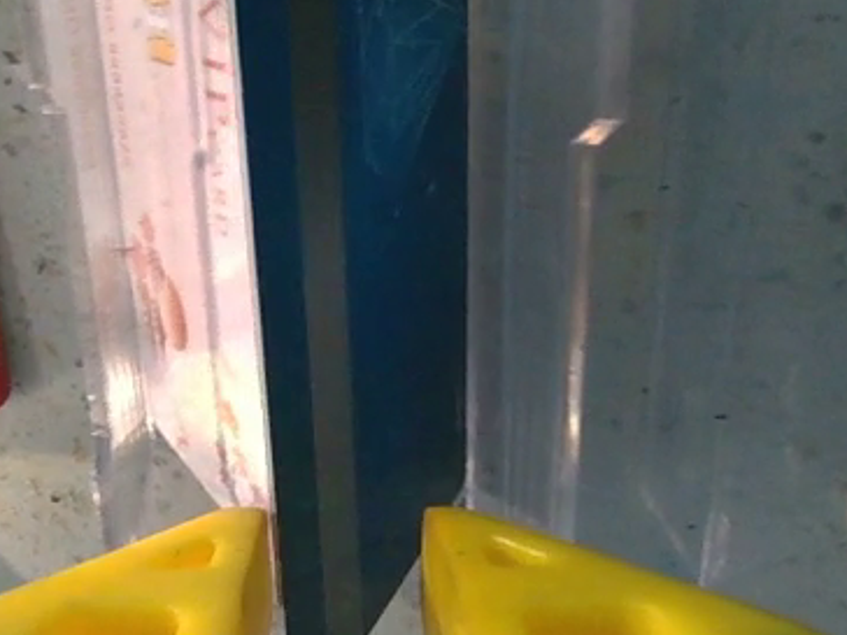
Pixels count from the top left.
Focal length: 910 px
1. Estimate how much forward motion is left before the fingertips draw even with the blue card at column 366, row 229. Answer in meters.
0.028
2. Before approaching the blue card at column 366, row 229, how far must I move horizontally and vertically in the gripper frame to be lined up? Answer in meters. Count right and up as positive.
(0.003, 0.023)
